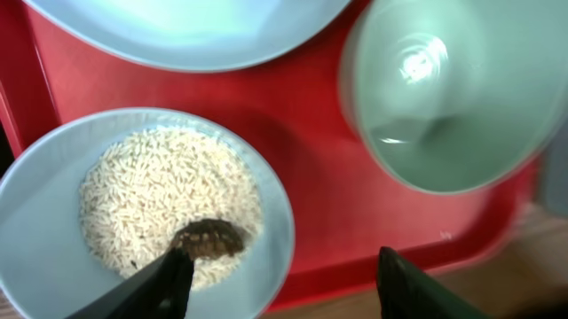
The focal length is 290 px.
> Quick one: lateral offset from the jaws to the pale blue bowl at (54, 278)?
The side offset from the fingertips to the pale blue bowl at (54, 278) works out to 10.6 cm left.
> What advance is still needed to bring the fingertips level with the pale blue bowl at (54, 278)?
Measured along the approach axis, the fingertips are short of the pale blue bowl at (54, 278) by 2.3 cm.
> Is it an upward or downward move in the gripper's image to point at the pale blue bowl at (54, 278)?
Judging by the wrist camera, the tool tip reaches alignment with the pale blue bowl at (54, 278) by moving down.
